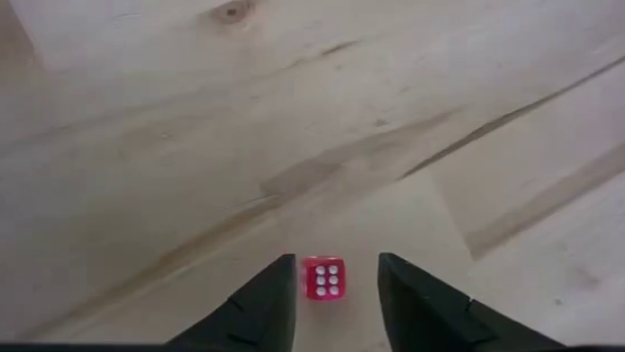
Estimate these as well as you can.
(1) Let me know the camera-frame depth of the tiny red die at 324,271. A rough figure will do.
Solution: It's about 13 centimeters away.
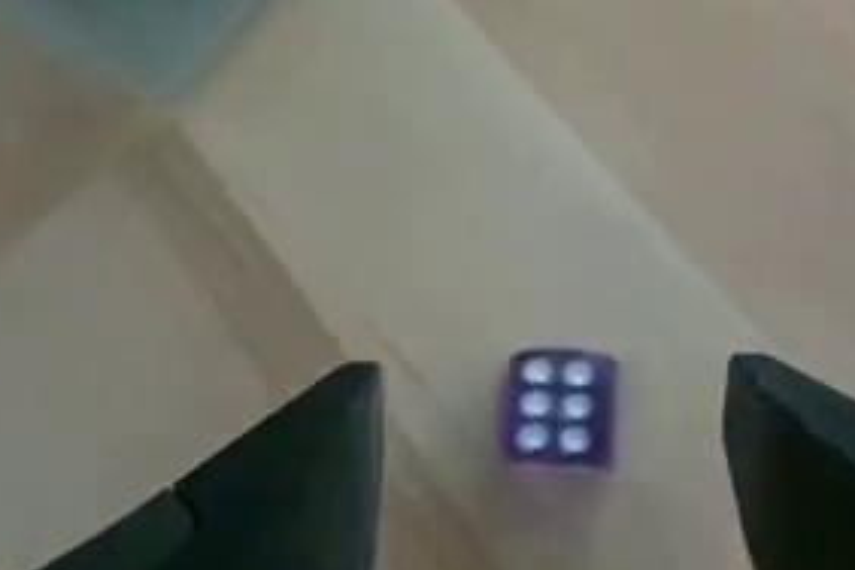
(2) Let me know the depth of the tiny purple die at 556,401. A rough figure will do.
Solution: It's about 12 centimeters away.
